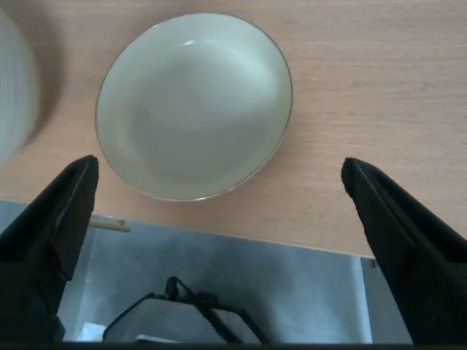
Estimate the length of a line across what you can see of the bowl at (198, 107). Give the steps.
Physical size ~ 14.7 cm
Endpoints: (96, 107), (291, 107)
Size in the image = 291 - 96 = 195 px
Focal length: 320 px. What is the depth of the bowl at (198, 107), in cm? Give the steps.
Depth = focal length * physical size / size in the image = 320 * 14.7 / 195 = 24.1 cm
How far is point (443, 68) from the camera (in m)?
0.22
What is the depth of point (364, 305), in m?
0.86
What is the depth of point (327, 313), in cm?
88.2
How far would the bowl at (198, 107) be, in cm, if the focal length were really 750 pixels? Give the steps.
Depth = focal length * physical size / size in the image = 750 * 14.7 / 195 = 56.5 cm
